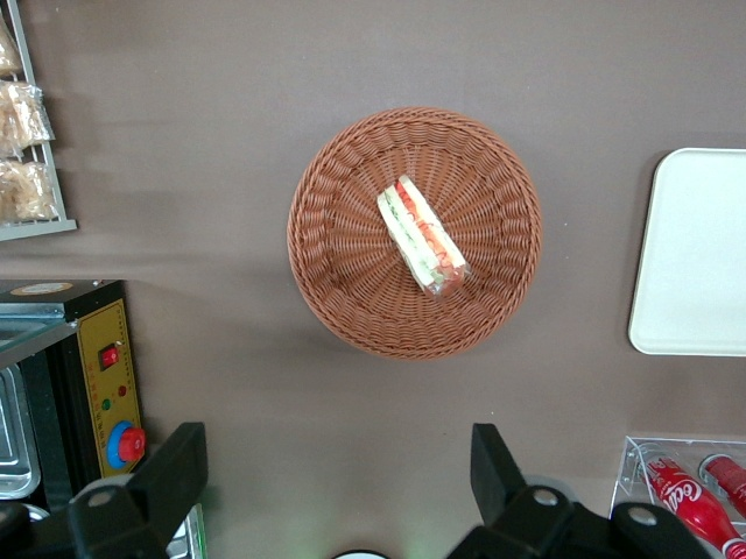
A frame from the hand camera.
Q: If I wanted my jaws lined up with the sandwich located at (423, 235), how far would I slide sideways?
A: 64 mm right.
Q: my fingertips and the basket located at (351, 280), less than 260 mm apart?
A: No.
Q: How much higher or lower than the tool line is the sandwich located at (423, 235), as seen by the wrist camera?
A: 52 mm up.
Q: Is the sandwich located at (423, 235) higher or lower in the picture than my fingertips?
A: Higher.
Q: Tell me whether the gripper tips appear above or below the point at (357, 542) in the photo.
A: Above.
